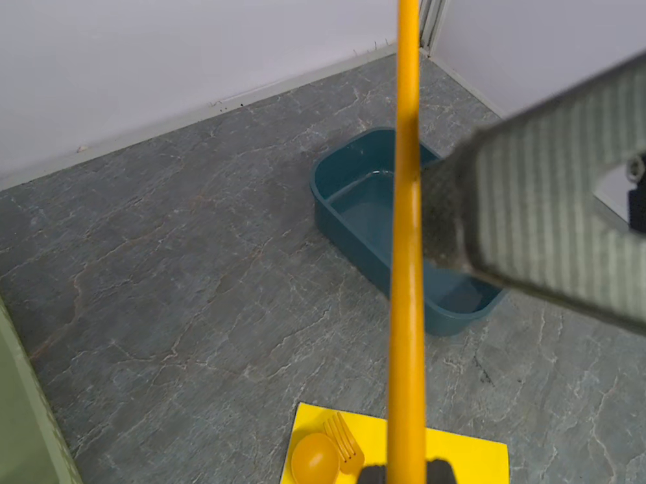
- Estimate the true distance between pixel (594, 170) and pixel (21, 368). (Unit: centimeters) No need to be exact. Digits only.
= 38
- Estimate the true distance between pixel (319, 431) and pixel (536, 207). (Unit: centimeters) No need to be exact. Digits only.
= 38
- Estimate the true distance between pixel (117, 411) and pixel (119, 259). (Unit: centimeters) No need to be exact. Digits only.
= 15
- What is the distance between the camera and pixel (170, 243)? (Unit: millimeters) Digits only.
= 498
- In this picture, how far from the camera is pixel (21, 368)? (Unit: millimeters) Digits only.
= 332
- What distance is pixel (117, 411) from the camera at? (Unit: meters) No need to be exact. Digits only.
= 0.40
